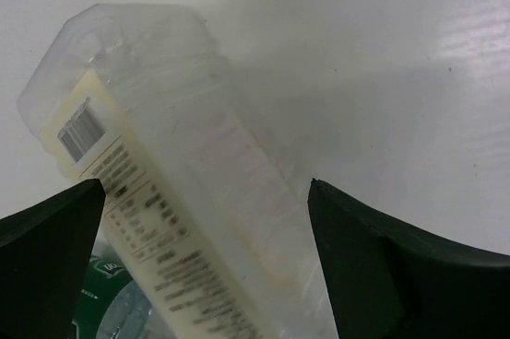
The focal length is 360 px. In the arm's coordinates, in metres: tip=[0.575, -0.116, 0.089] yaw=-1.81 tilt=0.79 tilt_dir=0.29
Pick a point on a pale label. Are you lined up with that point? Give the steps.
Pale label: at (169, 187)
Where the gripper would land, going straight down: (202, 187)
Error right in the image ≈ -0.007 m
Error up in the image ≈ 0.003 m
Image right, in the arm's axes = (cos(yaw), sin(yaw)) = (cos(-1.81), sin(-1.81)) = (-0.237, -0.972)
Image up, in the arm's axes = (-sin(yaw), cos(yaw)) = (0.972, -0.237)
Move = error right × image right + error up × image up = -0.007 × (-0.237, -0.972) + 0.003 × (0.972, -0.237) = (0.005, 0.006) m
New position = tip + move = (0.575, -0.116) + (0.005, 0.006) = (0.580, -0.110) m
Distance to move = √(0.005² + 0.006²) = 0.008 m
Lined up (within 0.02 m)? 0.008 < 0.02, so yes
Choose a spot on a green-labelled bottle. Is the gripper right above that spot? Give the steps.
Green-labelled bottle: at (110, 294)
Where the gripper would land, going straight down: (202, 187)
Error right in the image ≈ -0.091 m
Error up in the image ≈ -0.098 m
Image right, in the arm's axes = (cos(yaw), sin(yaw)) = (cos(-1.81), sin(-1.81)) = (-0.237, -0.972)
Image up, in the arm's axes = (-sin(yaw), cos(yaw)) = (0.972, -0.237)
Move = error right × image right + error up × image up = -0.091 × (-0.237, -0.972) + (-0.098) × (0.972, -0.237) = (-0.074, 0.112) m
New position = tip + move = (0.575, -0.116) + (-0.074, 0.112) = (0.501, -0.004) m
Distance to move = √((-0.074)² + 0.112²) = 0.134 m
Lined up (within 0.02 m)? 0.134 ≥ 0.02, so no
